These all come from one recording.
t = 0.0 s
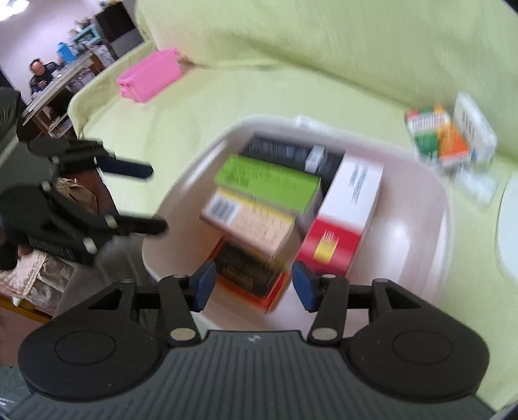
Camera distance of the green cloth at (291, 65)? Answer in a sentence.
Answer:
Its depth is about 23.6 inches.
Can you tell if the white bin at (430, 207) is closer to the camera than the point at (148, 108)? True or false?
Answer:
true
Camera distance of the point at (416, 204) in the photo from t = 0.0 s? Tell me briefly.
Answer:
9.0 inches, roughly.
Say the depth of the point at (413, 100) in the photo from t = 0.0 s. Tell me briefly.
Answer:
14.6 inches, roughly.
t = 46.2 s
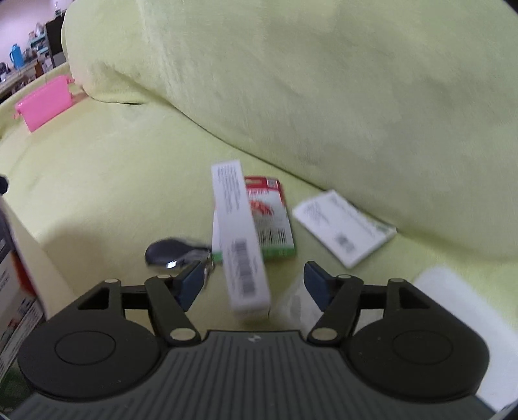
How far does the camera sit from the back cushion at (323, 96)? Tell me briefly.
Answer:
Roughly 7.8 inches.
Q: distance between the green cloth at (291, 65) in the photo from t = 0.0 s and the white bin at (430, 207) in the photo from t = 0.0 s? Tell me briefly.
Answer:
approx 22.6 inches
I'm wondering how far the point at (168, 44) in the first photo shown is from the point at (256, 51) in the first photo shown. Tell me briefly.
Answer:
About 20.8 inches, straight-line.
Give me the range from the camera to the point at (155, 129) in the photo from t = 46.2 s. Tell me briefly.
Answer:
Roughly 16.6 inches.
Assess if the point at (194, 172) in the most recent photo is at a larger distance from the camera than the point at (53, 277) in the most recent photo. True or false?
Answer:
true
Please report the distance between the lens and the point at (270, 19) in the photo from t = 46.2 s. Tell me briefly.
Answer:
Around 7.0 inches.
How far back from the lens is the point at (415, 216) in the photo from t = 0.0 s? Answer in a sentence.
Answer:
I'd estimate 9.5 inches.
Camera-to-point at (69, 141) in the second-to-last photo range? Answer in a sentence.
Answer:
The depth is 7.1 inches.
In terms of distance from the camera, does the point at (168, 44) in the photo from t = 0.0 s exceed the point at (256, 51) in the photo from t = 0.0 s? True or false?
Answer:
true
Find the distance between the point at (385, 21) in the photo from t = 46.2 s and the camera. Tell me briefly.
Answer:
About 4.7 inches.
